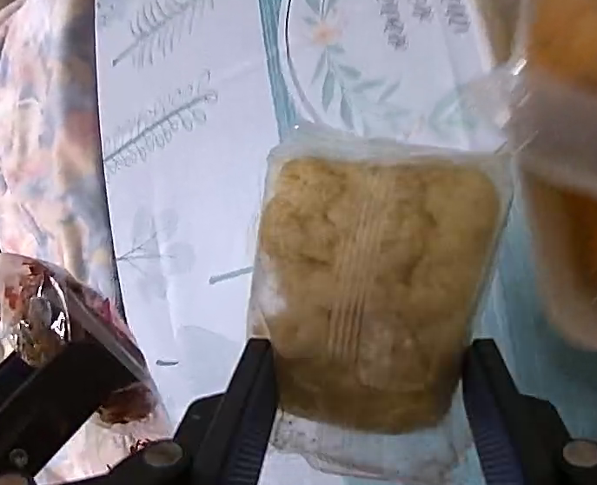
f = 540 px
Q: Need depth of the point @ [376, 285] from the camera. Use a full sentence.
A: In camera coordinates, the point @ [376, 285] has a depth of 4.6 inches.
Q: What's the camera's distance to the point at [291, 482]? Use a full sentence.
A: The estimated depth of the point at [291, 482] from the camera is 13.5 inches.
Q: camera to the point at [401, 339] longer than camera to the point at [62, 145]?
A: no
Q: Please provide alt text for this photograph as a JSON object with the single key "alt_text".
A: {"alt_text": "A robotic gripper's black fingers on either side of a clear-wrapped, pale golden food item above a surface decorated with leaf patterns."}
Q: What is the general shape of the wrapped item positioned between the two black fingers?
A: It is roughly rectangular with rounded corners.
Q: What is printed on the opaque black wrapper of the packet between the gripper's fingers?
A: The wrapper is clear, not opaque black.
Q: Say the depth of the point at [301, 366]. Use a full sentence.
A: The range from the camera to the point at [301, 366] is 4.9 inches.
